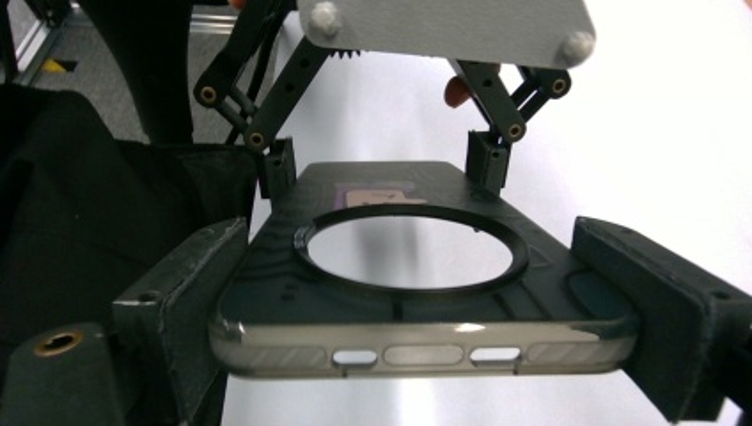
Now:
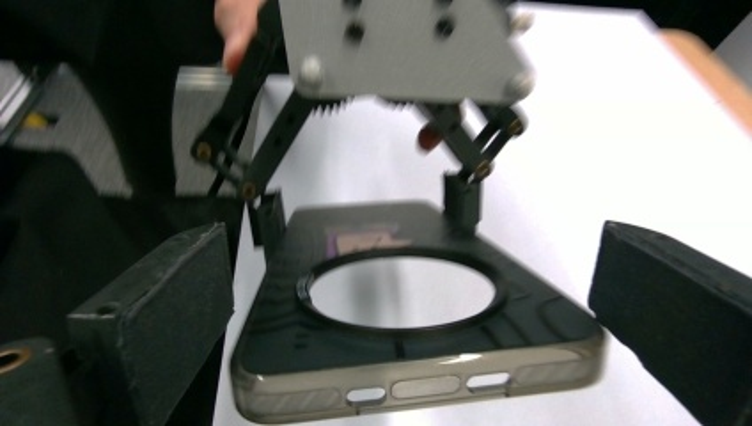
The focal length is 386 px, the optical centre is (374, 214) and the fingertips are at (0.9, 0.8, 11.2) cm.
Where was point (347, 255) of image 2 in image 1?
[354, 209]
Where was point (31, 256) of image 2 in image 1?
[46, 200]
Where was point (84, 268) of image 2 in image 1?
[100, 214]
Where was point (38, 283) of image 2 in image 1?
[54, 226]
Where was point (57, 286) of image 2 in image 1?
[73, 230]
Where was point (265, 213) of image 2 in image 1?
[273, 163]
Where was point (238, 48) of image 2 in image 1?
out of view
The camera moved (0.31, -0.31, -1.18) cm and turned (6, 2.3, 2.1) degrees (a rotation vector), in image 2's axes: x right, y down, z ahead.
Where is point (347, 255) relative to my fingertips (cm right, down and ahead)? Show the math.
Match in image 1: (354, 209)
Lens distortion: small
Without the rotation = (354, 209) rotated by (-6, -2.3, -2.1) degrees = (339, 251)
Parallax in x = 339 - 347 = -8 px, too small to triangulate
Depth ≈ 14.4 cm
Right of the camera = (x - centre x) * depth / focal length = (347 - 374) * 14.4 / 386 = -1.0 cm
Down from the camera = (y - centre y) * depth / focal length = (255 - 214) * 14.4 / 386 = 1.5 cm
From the fingertips = (right, down, depth) - fingertips = (-1.0, 1.5, 14.4) - (0.9, 0.8, 11.2) = (-1.9, 0.7, 3.2) cm
Is that point where the fingertips would close? no
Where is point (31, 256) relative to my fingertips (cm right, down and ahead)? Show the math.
Match in image 1: (46, 200)
Lens distortion: small
Without the rotation = (46, 200) rotated by (-6, -2.3, -2.1) degrees = (18, 254)
Parallax in x = 18 - 31 = -13 px
Pixels from centre = 18 - 374 = -356 px
Depth = (focal length * move right - pixels from centre * move ahead) / parallax = (386 * 0.31 - (-356) * (-1.18)) / (-13) = (119.66 - 420.08) / (-13) = -300.42 / (-13) = 23.1 cm
Right of the camera ≈ -20.8 cm
Down from the camera ≈ 2.6 cm
From the fingertips = (right, down, depth) - fingertips = (-20.8, 2.6, 23.1) - (0.9, 0.8, 11.2) = (-21.7, 1.8, 11.9) cm
Is that point where the fingertips would close? no
